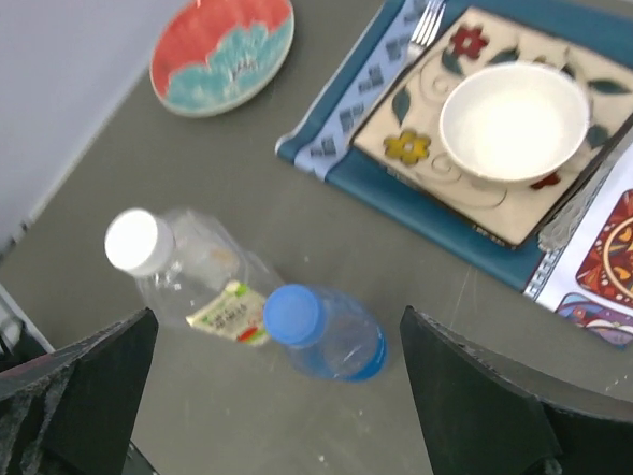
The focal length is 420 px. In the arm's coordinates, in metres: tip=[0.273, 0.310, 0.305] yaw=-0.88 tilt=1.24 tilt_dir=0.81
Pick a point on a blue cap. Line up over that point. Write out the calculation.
Blue cap: pixel (295, 316)
Where the gripper would land: (355, 366)
Gap right in the image ≈ -0.015 m
Gap up in the image ≈ 0.016 m
Image right, in the arm's axes = (cos(yaw), sin(yaw)) = (cos(-0.88), sin(-0.88)) = (0.637, -0.771)
Image up, in the arm's axes = (-sin(yaw), cos(yaw)) = (0.771, 0.637)
Move = gap right · image right + gap up · image up = -0.015 · (0.637, -0.771) + 0.016 · (0.771, 0.637) = (0.003, 0.022) m
Target = tip + move = (0.273, 0.310) + (0.003, 0.022) = (0.276, 0.332) m
Length of the move = √(0.003² + 0.022²) = 0.022 m
Lined up already (within 0.02 m)? 0.022 ≥ 0.02, so no
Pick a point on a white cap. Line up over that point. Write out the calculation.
White cap: pixel (140, 239)
Where the gripper would land: (355, 366)
Gap right in the image ≈ -0.112 m
Gap up in the image ≈ 0.070 m
Image right, in the arm's axes = (cos(yaw), sin(yaw)) = (cos(-0.88), sin(-0.88)) = (0.637, -0.771)
Image up, in the arm's axes = (-sin(yaw), cos(yaw)) = (0.771, 0.637)
Move = gap right · image right + gap up · image up = -0.112 · (0.637, -0.771) + 0.070 · (0.771, 0.637) = (-0.017, 0.131) m
Target = tip + move = (0.273, 0.310) + (-0.017, 0.131) = (0.256, 0.441) m
Length of the move = √((-0.017)² + 0.131²) = 0.132 m
Lined up already (within 0.02 m)? 0.132 ≥ 0.02, so no
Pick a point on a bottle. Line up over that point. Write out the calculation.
Bottle: pixel (201, 284)
Where the gripper would land: (355, 366)
Gap right in the image ≈ -0.096 m
Gap up in the image ≈ 0.053 m
Image right, in the arm's axes = (cos(yaw), sin(yaw)) = (cos(-0.88), sin(-0.88)) = (0.637, -0.771)
Image up, in the arm's axes = (-sin(yaw), cos(yaw)) = (0.771, 0.637)
Move = gap right · image right + gap up · image up = -0.096 · (0.637, -0.771) + 0.053 · (0.771, 0.637) = (-0.020, 0.108) m
Target = tip + move = (0.273, 0.310) + (-0.020, 0.108) = (0.253, 0.418) m
Length of the move = √((-0.020)² + 0.108²) = 0.110 m
Lined up already (within 0.02 m)? 0.110 ≥ 0.02, so no
